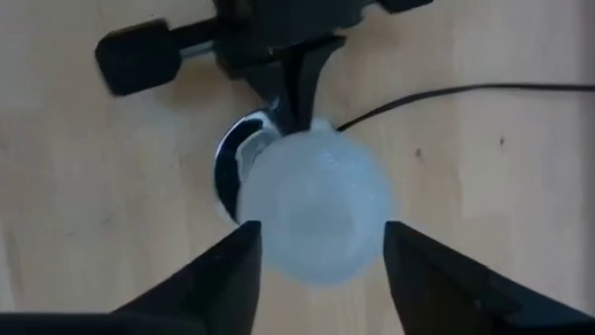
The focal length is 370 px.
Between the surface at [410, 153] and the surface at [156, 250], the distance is 8.2 inches.
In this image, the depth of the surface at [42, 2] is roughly 9.8 inches.
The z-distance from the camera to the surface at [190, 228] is 10.8 inches.
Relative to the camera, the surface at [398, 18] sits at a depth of 11.2 inches.
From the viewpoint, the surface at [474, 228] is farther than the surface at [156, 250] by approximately 1.6 inches.
